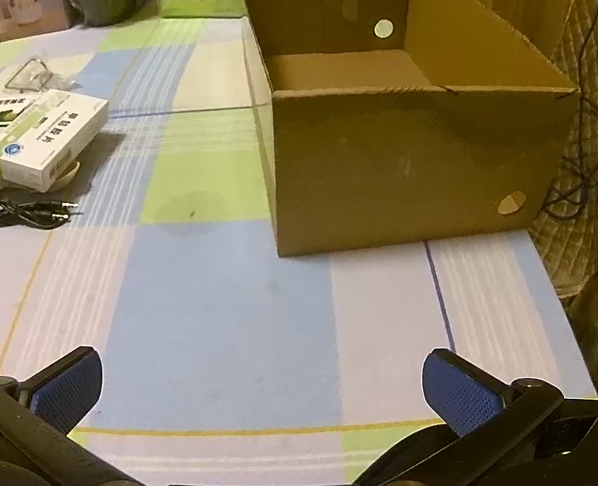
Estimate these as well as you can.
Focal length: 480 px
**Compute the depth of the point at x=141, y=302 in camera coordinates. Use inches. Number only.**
12.8

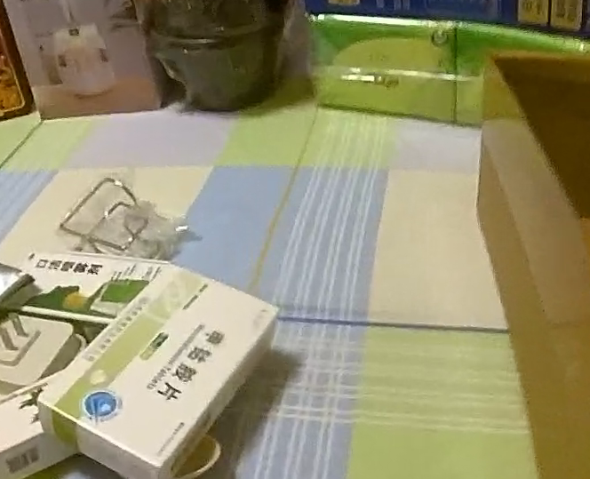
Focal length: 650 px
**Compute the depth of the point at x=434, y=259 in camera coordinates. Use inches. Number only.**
17.7

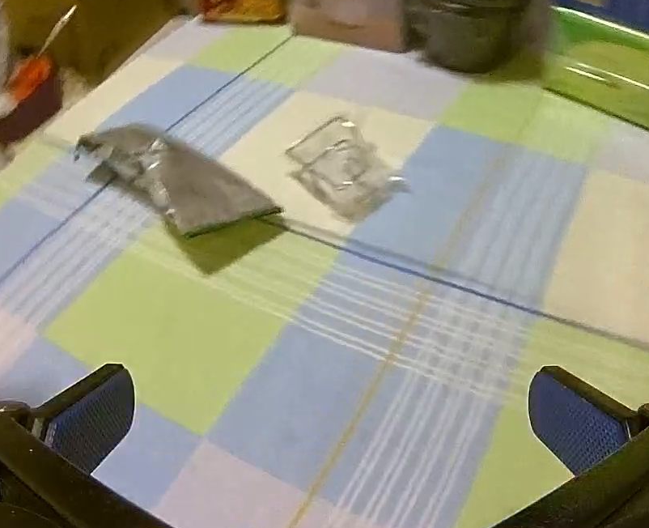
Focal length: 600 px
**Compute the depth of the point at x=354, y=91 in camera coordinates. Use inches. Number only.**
22.9

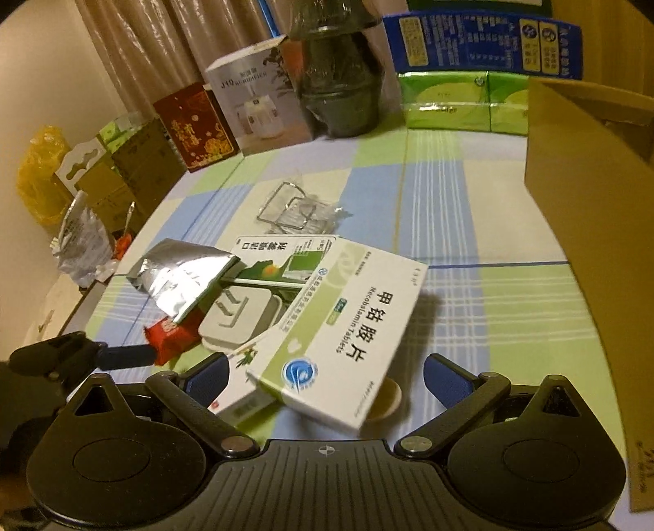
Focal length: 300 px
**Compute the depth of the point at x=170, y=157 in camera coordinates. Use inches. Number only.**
46.5

